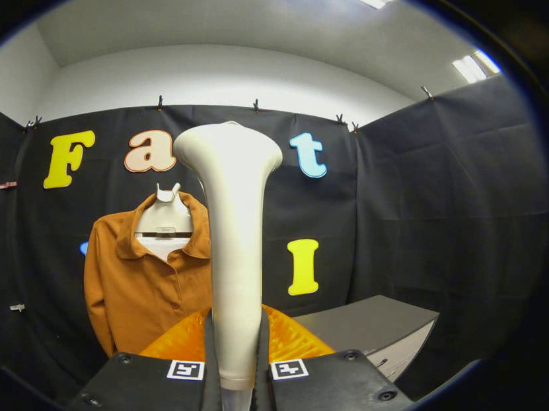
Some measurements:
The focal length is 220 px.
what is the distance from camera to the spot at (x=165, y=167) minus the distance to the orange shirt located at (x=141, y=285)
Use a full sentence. Depth-wise, the spot at (x=165, y=167) exceeds the orange shirt located at (x=141, y=285) by 442 mm.
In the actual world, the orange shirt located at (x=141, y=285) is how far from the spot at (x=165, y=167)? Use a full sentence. The orange shirt located at (x=141, y=285) and the spot at (x=165, y=167) sit about 619 mm from each other.
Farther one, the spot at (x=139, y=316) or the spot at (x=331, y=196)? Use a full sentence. Out of the spot at (x=139, y=316) and the spot at (x=331, y=196), the one further from the camera is the spot at (x=331, y=196).
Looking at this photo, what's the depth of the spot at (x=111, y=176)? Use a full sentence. The depth at the spot at (x=111, y=176) is 723 mm.
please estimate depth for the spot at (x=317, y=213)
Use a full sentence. In camera coordinates, the spot at (x=317, y=213) has a depth of 1058 mm.
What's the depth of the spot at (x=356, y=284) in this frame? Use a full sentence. Along the camera's viewing axis, the spot at (x=356, y=284) is 1052 mm out.
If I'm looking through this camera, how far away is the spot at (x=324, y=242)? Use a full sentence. Looking through the camera, the spot at (x=324, y=242) is about 1044 mm away.
